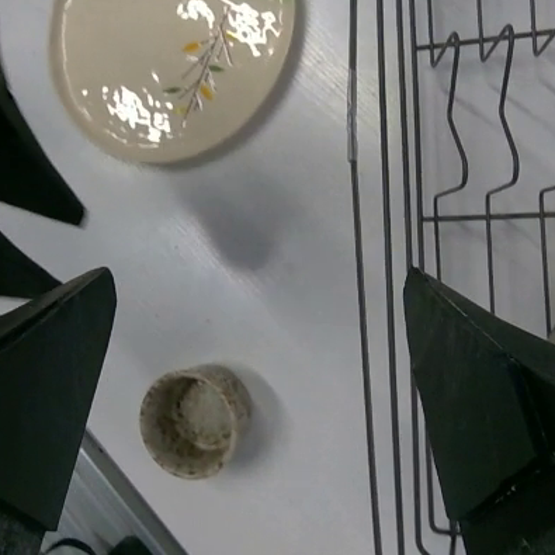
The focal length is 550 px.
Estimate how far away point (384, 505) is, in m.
0.365
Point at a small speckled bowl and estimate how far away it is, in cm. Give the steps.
Position in the image: (196, 410)
Opposite edges: (167, 470), (218, 367)
Size in the image = √((218 - 167)² + (470 - 367)²) = 115 px
Actual size ≈ 7.6 cm
Depth = focal length · actual size / size in the image = 550 · 7.6 / 115 = 36.3 cm
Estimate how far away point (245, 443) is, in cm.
39.7
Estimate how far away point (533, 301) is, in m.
0.343
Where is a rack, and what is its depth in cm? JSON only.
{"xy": [544, 63], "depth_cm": 34.6}
